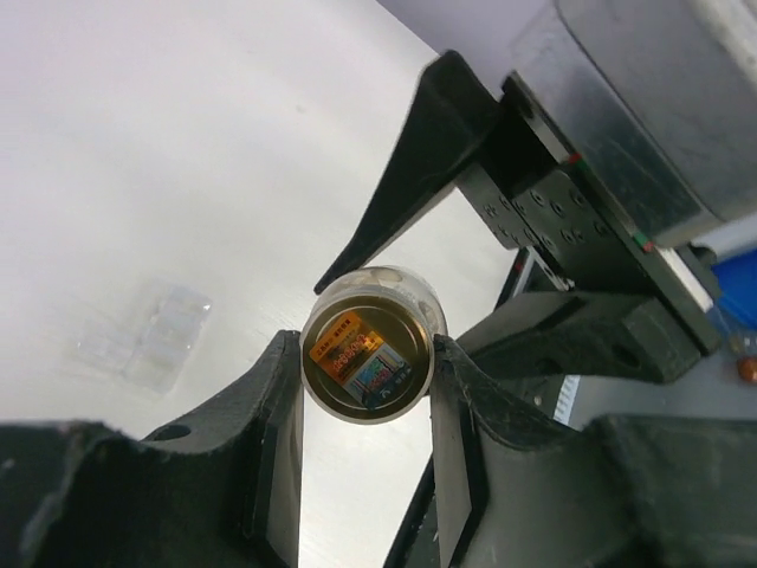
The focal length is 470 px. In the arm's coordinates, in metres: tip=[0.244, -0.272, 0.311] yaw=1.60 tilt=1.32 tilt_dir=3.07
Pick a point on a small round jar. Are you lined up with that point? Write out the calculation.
Small round jar: pixel (367, 340)
Going straight down, the gripper lands at: (369, 343)
Offset right in the image ≈ -0.006 m
Offset up in the image ≈ -0.004 m
Image right, in the arm's axes = (cos(yaw), sin(yaw)) = (cos(1.60), sin(1.60)) = (-0.029, 1.000)
Image up, in the arm's axes = (-sin(yaw), cos(yaw)) = (-1.000, -0.029)
Move = offset right · image right + offset up · image up = -0.006 · (-0.029, 1.000) + (-0.004) · (-1.000, -0.029) = (0.004, -0.006) m
Goal = tip + move = (0.244, -0.272) + (0.004, -0.006) = (0.248, -0.278) m
Length of the move = √(0.004² + (-0.006)²) = 0.007 m
Lined up (within 0.02 m)? 0.007 < 0.02, so yes
